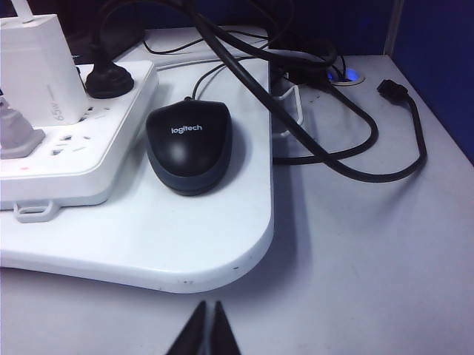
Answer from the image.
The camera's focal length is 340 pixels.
For a two-finger grasp, how wide is the black mouse?

approx. 56mm

How far away does the socket sit from the point where this was shot?

approx. 216mm

